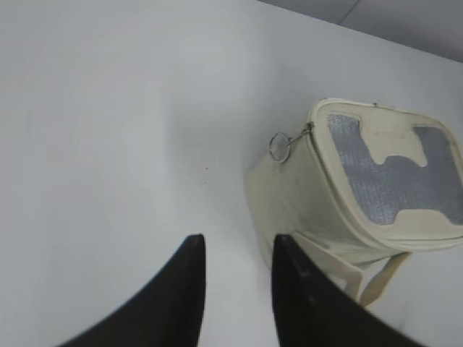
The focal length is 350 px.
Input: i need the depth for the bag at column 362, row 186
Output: 12 inches.
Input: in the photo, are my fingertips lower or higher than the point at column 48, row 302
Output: Higher.
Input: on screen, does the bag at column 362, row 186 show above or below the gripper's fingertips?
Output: Above.
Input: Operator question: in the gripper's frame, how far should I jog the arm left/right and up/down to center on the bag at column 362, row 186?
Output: 4 inches to the right, 2 inches down.
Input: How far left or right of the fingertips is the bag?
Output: 4 inches to the right.
